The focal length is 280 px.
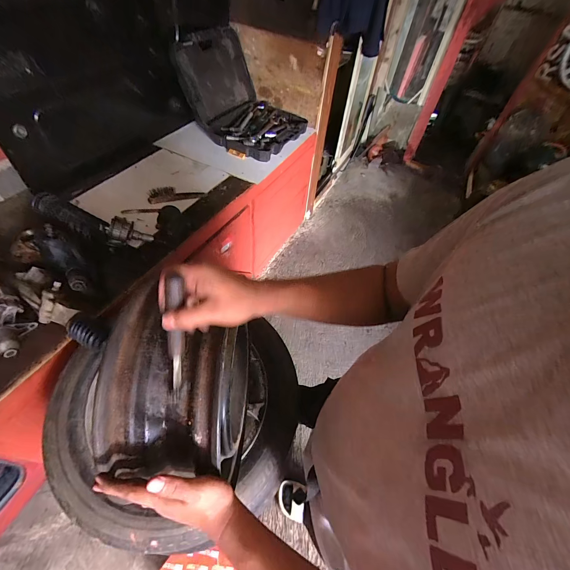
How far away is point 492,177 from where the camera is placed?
78.64 inches

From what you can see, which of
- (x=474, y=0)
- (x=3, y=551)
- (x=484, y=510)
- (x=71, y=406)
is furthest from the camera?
(x=474, y=0)

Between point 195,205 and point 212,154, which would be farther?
point 212,154

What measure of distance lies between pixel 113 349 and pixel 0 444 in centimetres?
61.0

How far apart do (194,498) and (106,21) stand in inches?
54.30

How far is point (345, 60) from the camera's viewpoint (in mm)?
1739

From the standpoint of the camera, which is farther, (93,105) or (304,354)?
(304,354)

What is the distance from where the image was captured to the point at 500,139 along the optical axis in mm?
1873

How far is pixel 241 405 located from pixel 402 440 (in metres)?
0.419

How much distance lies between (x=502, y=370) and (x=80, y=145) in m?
1.359

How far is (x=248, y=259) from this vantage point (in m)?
1.455

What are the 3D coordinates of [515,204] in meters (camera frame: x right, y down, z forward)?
(0.192, -0.067, 0.235)

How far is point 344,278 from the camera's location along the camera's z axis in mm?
419

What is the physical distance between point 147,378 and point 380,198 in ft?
7.393

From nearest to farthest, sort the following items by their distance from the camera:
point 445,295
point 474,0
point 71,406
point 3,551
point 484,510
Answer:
point 484,510 < point 445,295 < point 71,406 < point 3,551 < point 474,0

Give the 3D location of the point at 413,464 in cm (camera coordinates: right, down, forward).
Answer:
(10.3, 14.4, 22.5)

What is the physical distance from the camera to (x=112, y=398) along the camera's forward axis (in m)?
0.357

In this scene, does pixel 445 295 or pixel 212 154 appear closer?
pixel 445 295

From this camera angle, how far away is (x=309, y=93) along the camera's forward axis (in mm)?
1419

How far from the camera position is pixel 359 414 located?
12.58 inches

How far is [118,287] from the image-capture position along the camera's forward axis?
0.842 meters

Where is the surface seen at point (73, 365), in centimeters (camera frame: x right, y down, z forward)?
(-48.5, 18.5, 64.4)

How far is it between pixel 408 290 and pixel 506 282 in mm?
149
